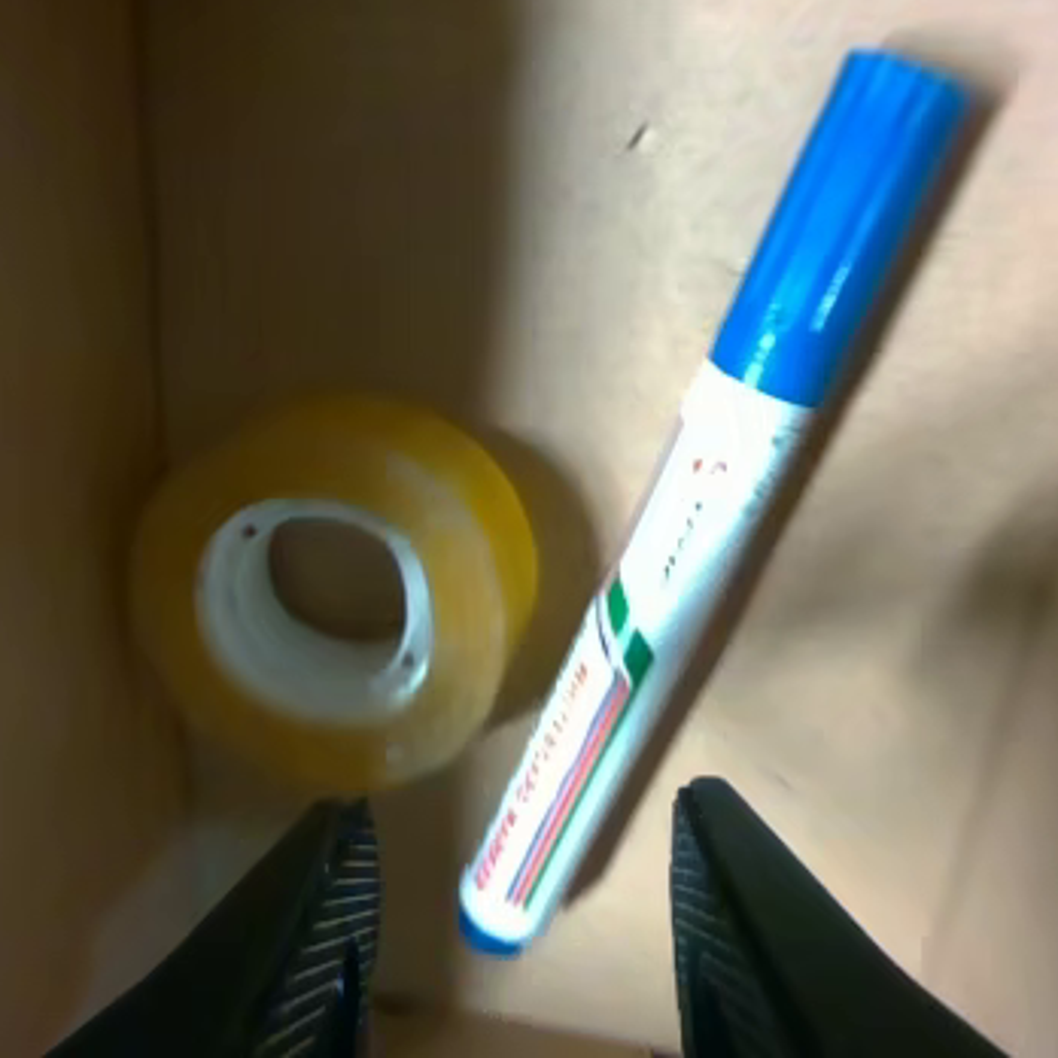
Prompt: Verify: width of the tape roll at pixel (354, 712) > 0.04 m?
A. Yes B. No
Response: A

Prompt: Which one is deeper in the image, the marker at pixel (892, 114) or the tape roll at pixel (354, 712)?
A. the tape roll B. the marker
Response: A

Prompt: How far do you reckon the tape roll at pixel (354, 712) is from the marker at pixel (892, 114)?
A. 0.04 m B. 0.05 m C. 0.08 m D. 0.11 m
Response: D

